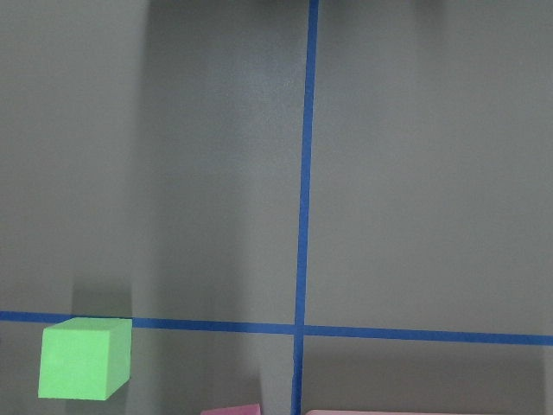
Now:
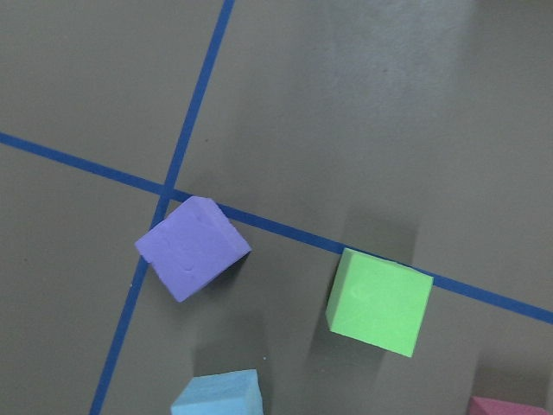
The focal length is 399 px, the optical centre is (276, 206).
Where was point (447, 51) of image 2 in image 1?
[118, 139]
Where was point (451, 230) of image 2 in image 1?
[155, 279]
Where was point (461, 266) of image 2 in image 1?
[170, 306]
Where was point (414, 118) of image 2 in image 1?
[105, 198]
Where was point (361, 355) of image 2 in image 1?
[109, 403]
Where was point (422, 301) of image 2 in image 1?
[104, 351]
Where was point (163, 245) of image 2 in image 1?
out of view
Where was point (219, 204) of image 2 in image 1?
out of view
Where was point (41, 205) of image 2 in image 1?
out of view
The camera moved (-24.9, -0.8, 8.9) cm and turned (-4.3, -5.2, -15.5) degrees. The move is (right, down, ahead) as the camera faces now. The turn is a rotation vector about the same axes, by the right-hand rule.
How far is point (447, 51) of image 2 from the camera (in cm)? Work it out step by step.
Same point in image 1: (118, 139)
Lens distortion: small
Corrected for the turn = (118, 139) rotated by (4.3, 5.2, 15.5) degrees = (183, 76)
Shift in x = 183 - 447 = -264 px
Pixels from centre = 183 - 276 = -93 px
Depth = (focal length * move right - pixels from centre * move ahead) / shift = (399 * (-24.9) - (-93) * 8.9) / (-264) = (-9935.1 - (-827.7)) / (-264) = -9107.4 / (-264) = 34.5 cm
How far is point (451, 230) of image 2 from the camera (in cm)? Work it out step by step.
Same point in image 1: (155, 279)
Lens distortion: small
Corrected for the turn = (155, 279) rotated by (4.3, 5.2, 15.5) degrees = (183, 218)
Shift in x = 183 - 451 = -268 px
Pixels from centre = 183 - 276 = -93 px
Depth = (focal length * move right - pixels from centre * move ahead) / shift = (399 * (-24.9) - (-93) * 8.9) / (-268) = (-9935.1 - (-827.7)) / (-268) = -9107.4 / (-268) = 34.0 cm
